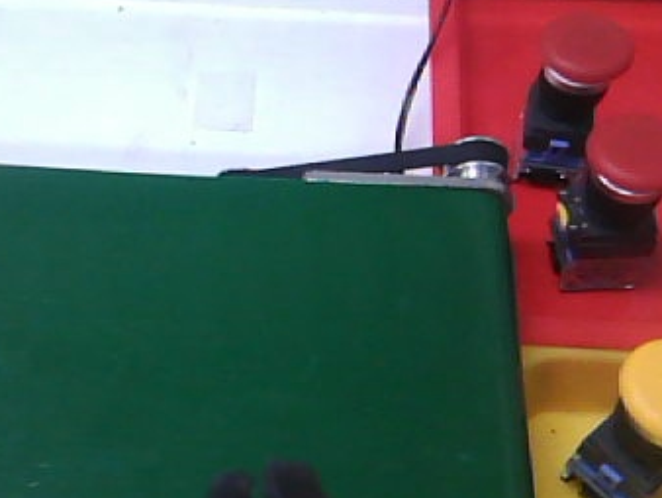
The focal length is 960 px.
Q1. depth of the surface at [520, 36]
Don't use digits.
A1. fifty-two centimetres

Q2. depth of the surface at [627, 418]
Don't use digits.
A2. thirty-two centimetres

Q3. depth of the surface at [114, 410]
Don't use digits.
A3. thirty-one centimetres

Q4. depth of the surface at [476, 398]
Don't use digits.
A4. thirty-two centimetres

Q5. depth of the surface at [384, 144]
Don't use digits.
A5. forty-eight centimetres

Q6. depth of the surface at [122, 379]
Don't use digits.
A6. thirty-two centimetres

